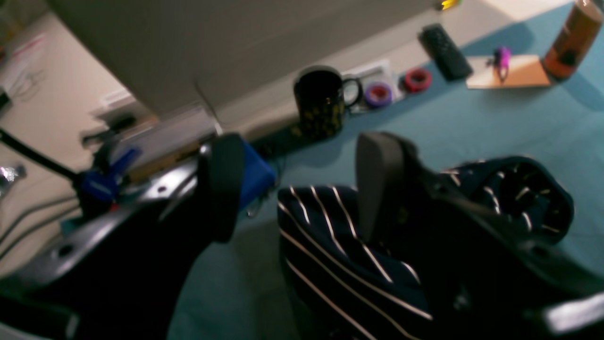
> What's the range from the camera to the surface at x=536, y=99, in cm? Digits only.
42.4
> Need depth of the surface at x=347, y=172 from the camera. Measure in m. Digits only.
0.420
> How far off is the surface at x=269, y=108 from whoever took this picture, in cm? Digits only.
50.5
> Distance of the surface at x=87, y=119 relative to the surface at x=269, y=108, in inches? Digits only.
17.1
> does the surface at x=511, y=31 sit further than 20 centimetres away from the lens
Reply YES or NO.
YES
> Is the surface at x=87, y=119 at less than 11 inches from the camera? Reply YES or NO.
NO
